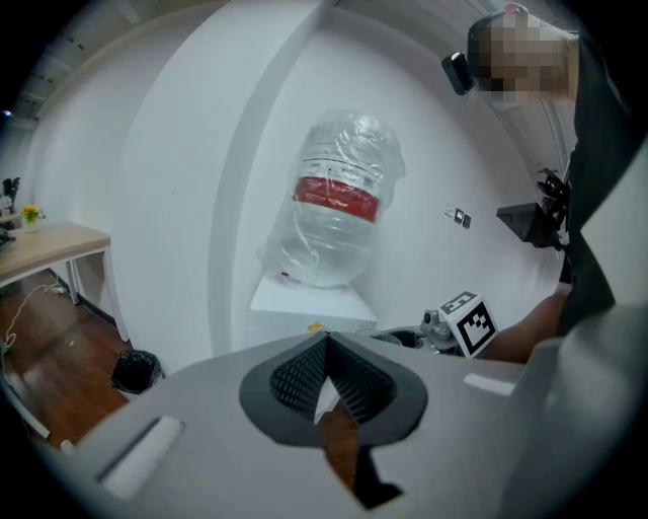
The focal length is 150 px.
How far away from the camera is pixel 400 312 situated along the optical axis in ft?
2.950

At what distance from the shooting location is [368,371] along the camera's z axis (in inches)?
2.60

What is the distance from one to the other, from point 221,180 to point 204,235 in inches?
6.92

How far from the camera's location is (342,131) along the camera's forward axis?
0.882 feet

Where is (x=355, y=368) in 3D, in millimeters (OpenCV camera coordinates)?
(17, 62, 75)

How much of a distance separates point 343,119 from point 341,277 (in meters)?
0.367

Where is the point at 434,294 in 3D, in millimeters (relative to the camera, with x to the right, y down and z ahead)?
(774, 255, 933)

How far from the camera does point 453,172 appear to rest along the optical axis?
79.2cm

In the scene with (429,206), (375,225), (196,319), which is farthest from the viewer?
(429,206)

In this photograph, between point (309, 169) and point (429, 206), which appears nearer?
point (309, 169)

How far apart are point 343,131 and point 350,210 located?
176 millimetres

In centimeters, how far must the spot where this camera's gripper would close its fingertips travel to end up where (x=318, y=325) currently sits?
22.1

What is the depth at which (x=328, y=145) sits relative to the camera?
0.280 m

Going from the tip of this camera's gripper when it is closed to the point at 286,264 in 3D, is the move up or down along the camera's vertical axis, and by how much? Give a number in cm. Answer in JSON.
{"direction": "up", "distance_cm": 4.0}

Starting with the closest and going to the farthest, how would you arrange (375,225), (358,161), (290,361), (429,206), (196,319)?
(290,361) < (358,161) < (375,225) < (196,319) < (429,206)

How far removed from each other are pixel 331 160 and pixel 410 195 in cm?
69.3

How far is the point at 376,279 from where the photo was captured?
2.694 feet

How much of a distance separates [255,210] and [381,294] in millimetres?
796

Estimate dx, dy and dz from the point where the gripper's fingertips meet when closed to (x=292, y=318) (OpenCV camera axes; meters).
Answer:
(-0.076, 0.070, 0.185)

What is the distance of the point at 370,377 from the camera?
64 millimetres

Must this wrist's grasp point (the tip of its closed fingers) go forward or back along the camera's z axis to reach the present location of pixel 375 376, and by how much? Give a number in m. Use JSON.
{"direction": "back", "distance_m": 0.048}

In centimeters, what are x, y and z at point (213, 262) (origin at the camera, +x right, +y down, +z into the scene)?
(-38.4, 1.2, 45.4)

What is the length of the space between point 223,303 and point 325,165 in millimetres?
670

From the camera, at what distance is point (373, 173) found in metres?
0.292

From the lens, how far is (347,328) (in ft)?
1.075

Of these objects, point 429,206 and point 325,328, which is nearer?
point 325,328

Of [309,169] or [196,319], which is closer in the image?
[309,169]
